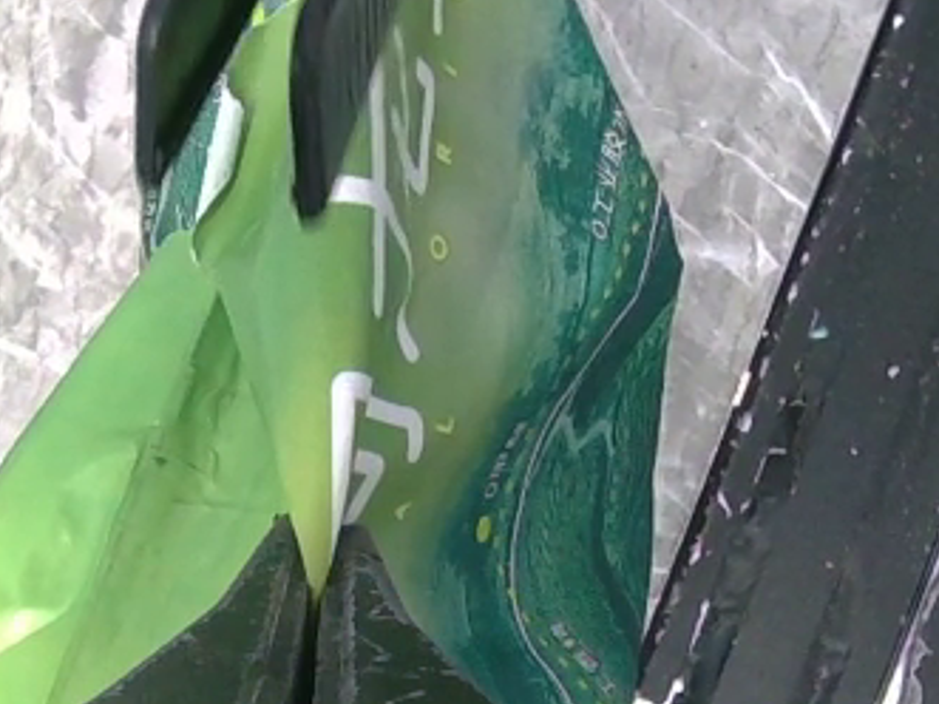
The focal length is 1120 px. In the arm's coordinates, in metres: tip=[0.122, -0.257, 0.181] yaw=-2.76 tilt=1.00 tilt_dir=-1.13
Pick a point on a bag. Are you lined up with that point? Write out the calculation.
Bag: at (424, 364)
Where the gripper would land if lowered straight down: (412, 547)
Error right in the picture ≈ 0.012 m
Error up in the picture ≈ 0.024 m
Picture right, in the arm's axes = (cos(yaw), sin(yaw)) = (cos(-2.76), sin(-2.76)) = (-0.928, -0.372)
Picture up, in the arm's axes = (-sin(yaw), cos(yaw)) = (0.372, -0.928)
Move = error right × picture right + error up × picture up = 0.012 × (-0.928, -0.372) + 0.024 × (0.372, -0.928) = (-0.002, -0.027) m
Target = tip + move = (0.122, -0.257) + (-0.002, -0.027) = (0.120, -0.284) m
Distance to move = √((-0.002)² + (-0.027)²) = 0.027 m
Lined up (within 0.02 m)? 0.027 ≥ 0.02, so no
